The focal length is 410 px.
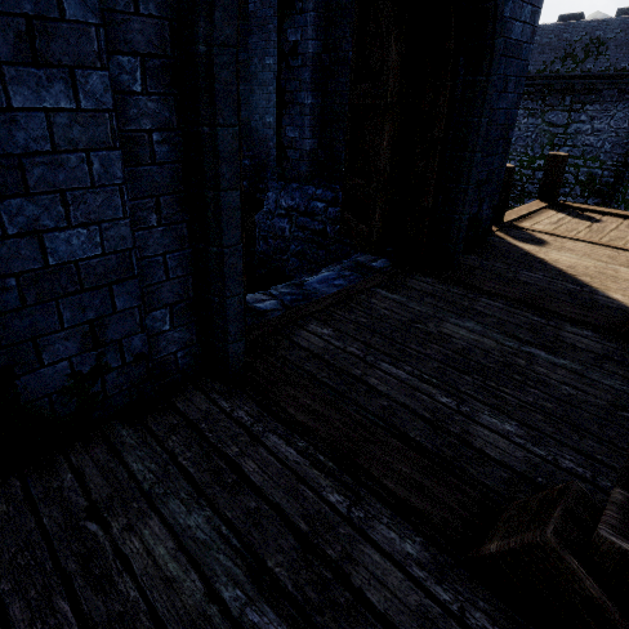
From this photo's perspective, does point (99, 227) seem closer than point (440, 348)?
Yes

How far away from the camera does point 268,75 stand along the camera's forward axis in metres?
11.0

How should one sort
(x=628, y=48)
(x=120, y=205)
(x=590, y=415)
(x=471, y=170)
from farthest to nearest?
1. (x=628, y=48)
2. (x=471, y=170)
3. (x=590, y=415)
4. (x=120, y=205)

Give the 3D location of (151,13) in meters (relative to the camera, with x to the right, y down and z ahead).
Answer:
(-0.85, -1.56, 1.98)

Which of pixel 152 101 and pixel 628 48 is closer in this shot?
pixel 152 101

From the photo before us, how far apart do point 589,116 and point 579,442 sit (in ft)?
88.7

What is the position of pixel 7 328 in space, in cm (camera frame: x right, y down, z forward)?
(-157, 7, 201)

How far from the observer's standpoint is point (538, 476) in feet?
8.25

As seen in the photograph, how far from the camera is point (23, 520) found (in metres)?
2.05

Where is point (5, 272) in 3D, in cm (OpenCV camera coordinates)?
(-151, -21, 192)

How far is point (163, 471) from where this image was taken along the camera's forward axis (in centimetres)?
236

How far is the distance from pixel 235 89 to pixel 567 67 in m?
27.6

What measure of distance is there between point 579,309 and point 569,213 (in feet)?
18.3

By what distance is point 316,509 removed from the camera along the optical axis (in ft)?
7.29

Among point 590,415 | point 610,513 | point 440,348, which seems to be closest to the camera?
point 610,513

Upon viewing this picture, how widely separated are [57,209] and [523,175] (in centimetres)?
2940

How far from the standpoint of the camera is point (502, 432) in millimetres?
2810

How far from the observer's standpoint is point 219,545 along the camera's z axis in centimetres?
202

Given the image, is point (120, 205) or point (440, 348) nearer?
point (120, 205)

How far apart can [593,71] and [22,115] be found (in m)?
28.3

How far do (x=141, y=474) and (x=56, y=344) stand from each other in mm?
869

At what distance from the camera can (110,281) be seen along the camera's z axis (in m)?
2.31

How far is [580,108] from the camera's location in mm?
23153
